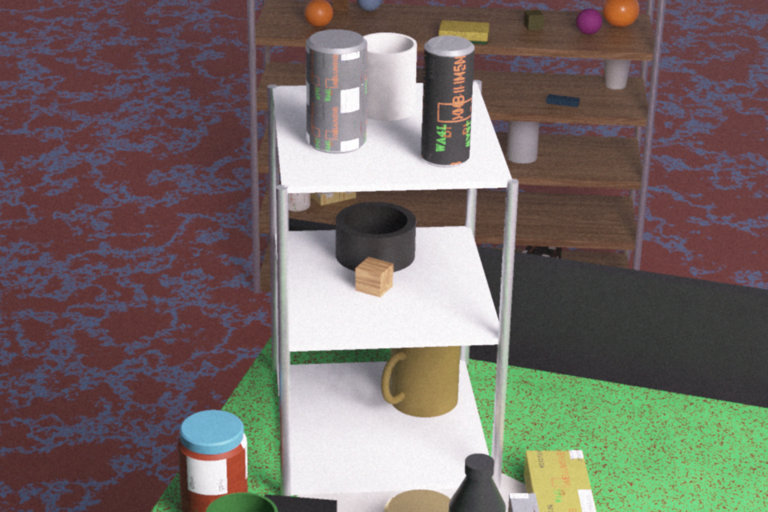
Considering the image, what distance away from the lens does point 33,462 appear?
338.3 centimetres

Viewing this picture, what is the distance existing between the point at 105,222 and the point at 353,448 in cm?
232.5

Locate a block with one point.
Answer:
[374,277]

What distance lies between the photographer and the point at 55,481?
332.8cm

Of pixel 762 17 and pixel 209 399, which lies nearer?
pixel 209 399

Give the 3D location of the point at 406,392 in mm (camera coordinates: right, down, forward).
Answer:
(28, 167, 2130)

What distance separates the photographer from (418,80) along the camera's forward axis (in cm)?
389.7

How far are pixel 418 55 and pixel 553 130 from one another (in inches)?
25.74

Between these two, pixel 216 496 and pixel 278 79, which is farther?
pixel 278 79

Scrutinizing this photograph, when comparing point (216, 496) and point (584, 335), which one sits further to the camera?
point (584, 335)

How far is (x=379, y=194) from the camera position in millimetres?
4069

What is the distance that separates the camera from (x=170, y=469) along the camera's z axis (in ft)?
11.052

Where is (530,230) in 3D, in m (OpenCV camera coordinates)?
(0.329, -0.057, 3.916)

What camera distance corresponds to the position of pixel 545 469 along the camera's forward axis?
199.8 cm

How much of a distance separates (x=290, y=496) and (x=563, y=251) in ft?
7.470

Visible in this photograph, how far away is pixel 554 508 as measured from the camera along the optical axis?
1.932m

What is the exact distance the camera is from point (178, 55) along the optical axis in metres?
5.269

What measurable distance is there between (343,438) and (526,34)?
71.54 inches

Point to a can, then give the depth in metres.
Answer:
(336,91), 1.855 metres
